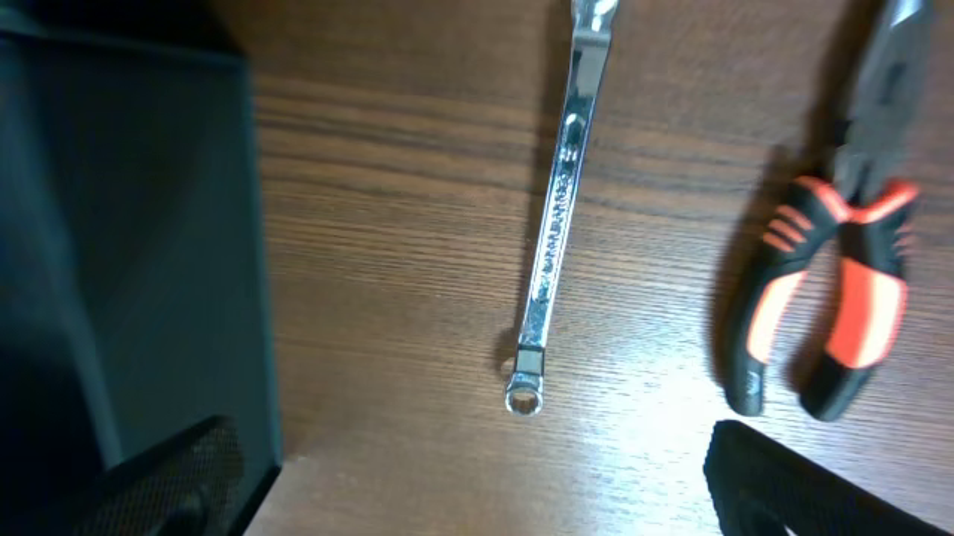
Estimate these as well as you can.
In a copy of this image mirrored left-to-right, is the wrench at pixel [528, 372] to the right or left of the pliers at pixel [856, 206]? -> Right.
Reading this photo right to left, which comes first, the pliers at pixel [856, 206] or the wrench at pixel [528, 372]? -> The pliers.
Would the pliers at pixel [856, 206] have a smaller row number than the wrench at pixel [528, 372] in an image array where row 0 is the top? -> Yes.
